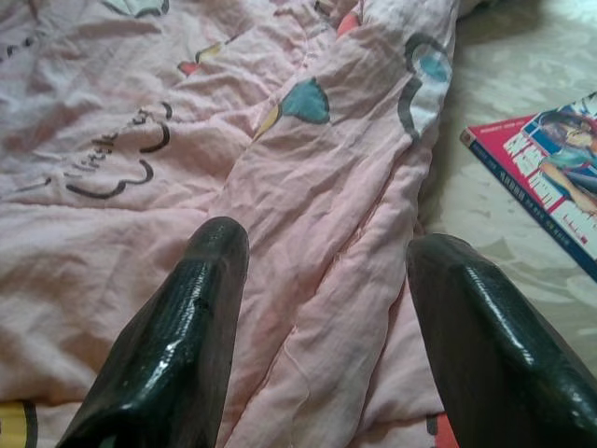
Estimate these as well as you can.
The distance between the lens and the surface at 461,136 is 34.0cm.
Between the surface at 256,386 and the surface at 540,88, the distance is 41.6cm.
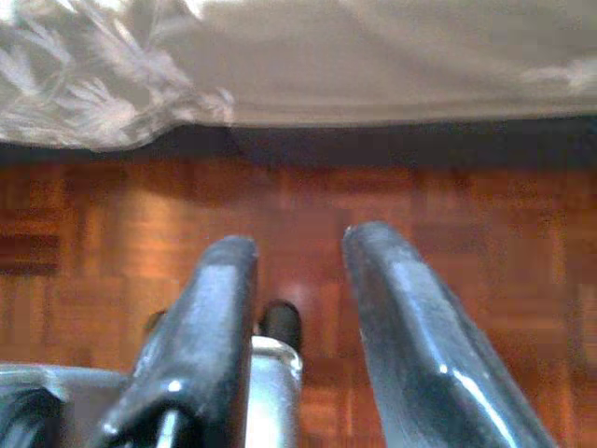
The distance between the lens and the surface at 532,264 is 66.8cm.
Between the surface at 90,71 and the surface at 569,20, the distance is 43.1cm.
